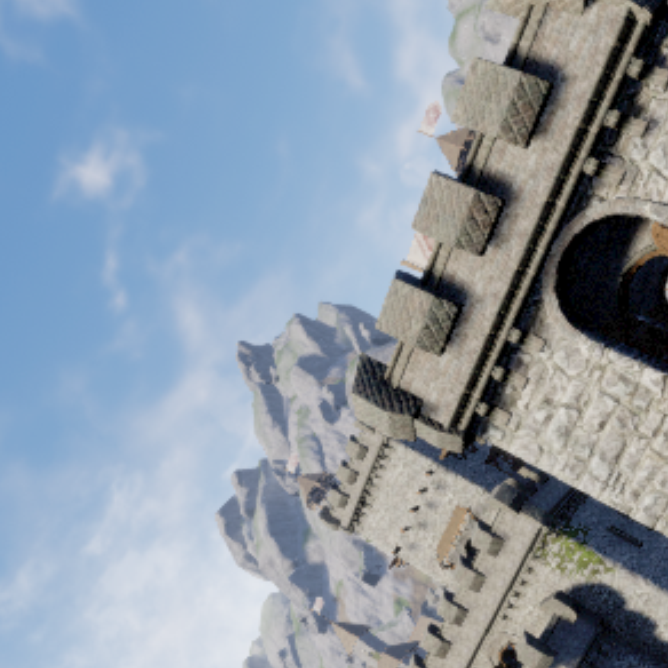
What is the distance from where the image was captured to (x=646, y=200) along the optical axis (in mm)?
16309

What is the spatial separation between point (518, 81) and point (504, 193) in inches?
90.4

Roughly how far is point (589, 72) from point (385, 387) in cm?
844

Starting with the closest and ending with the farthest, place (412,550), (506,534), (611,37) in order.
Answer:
(611,37)
(506,534)
(412,550)

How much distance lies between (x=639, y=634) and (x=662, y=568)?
445 centimetres

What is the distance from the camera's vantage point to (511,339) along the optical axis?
58.1 feet

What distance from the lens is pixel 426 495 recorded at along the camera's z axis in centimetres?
6082

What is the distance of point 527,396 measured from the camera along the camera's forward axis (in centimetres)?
1791

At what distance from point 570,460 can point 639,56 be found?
29.2 feet

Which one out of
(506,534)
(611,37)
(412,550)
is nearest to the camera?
(611,37)

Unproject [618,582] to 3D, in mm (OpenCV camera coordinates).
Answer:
(17760, 15293, 42605)

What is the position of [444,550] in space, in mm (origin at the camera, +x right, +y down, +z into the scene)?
(9769, 18471, 59699)

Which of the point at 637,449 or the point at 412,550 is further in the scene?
the point at 412,550

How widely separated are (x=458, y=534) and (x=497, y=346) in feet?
146

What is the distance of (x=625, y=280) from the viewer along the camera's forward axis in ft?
58.1

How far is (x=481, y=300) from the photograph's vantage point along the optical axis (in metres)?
17.9

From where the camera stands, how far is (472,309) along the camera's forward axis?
18.0 meters

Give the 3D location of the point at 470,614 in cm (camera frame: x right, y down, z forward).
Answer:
(960, 1924, 4743)

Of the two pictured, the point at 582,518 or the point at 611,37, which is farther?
the point at 582,518

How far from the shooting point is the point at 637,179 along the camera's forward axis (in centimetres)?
1643

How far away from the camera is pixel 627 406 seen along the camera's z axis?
16.7 m

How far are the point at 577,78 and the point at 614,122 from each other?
47.8 inches

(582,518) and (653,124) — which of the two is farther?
(582,518)
